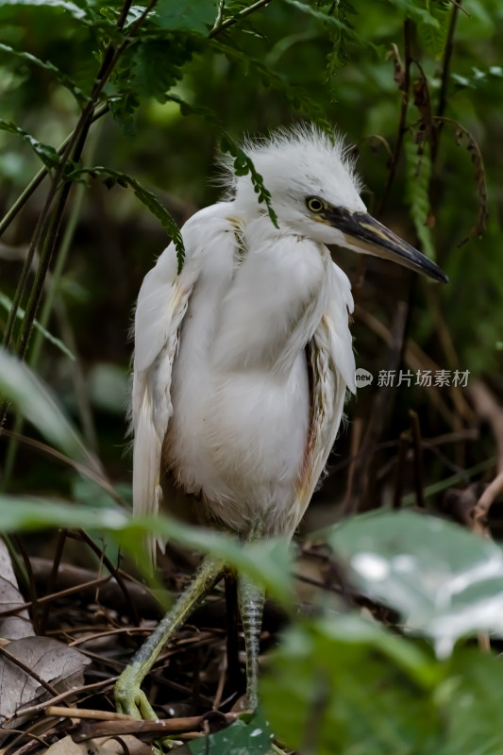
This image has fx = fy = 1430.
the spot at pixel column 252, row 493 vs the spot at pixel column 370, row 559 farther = spot at pixel column 252, row 493
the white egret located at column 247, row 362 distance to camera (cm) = 85
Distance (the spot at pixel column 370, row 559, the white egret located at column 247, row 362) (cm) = 35
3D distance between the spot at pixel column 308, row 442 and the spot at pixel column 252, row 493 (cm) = 5
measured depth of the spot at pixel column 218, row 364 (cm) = 85
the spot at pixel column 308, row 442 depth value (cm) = 89
